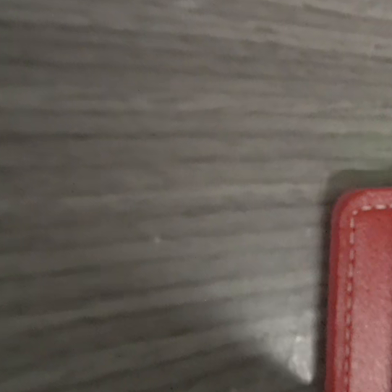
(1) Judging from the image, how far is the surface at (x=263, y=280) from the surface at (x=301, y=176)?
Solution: 19 millimetres.
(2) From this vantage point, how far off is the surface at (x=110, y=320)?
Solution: 82 millimetres.
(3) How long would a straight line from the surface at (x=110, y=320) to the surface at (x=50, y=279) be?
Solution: 11 millimetres.
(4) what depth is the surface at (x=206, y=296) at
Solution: 85 millimetres.
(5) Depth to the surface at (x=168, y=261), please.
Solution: 82 millimetres.
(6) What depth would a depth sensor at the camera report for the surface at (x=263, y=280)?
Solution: 87 millimetres.
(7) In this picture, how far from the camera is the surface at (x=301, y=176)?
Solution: 85 millimetres.
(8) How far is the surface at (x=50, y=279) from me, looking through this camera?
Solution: 79 millimetres.
